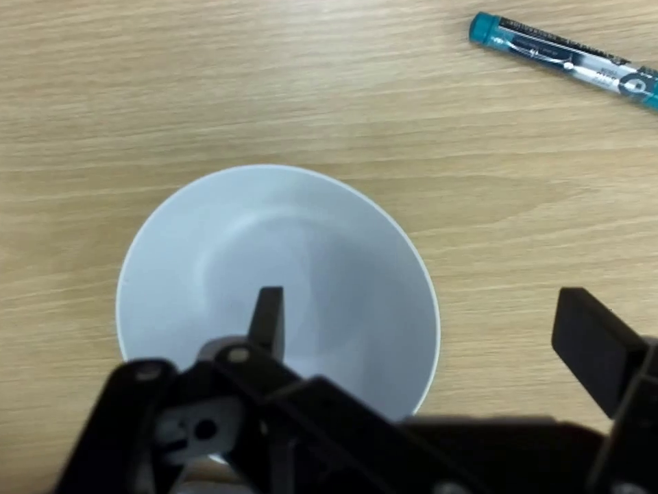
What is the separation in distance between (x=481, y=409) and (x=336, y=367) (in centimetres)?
10.4

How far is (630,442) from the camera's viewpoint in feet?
0.263

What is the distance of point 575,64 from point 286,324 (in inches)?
8.53

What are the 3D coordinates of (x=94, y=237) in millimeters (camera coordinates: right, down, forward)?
(-154, -7, 329)

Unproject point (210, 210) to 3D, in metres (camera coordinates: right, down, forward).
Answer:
(-0.064, -0.019, 0.270)

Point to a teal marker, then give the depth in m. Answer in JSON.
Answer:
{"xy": [593, 68], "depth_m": 0.267}

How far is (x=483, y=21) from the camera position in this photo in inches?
10.57

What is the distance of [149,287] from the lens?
0.872ft

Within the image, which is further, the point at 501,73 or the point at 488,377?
the point at 488,377

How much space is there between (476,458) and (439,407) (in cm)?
26.2

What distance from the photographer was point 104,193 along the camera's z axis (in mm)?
322

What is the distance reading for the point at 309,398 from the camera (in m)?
0.092

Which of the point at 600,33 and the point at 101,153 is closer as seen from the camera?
the point at 600,33

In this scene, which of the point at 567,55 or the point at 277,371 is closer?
the point at 277,371

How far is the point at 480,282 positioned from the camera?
0.311 m

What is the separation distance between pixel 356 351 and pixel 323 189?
101 millimetres

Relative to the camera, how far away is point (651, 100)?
0.270 m

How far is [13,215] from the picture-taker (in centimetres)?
33.1
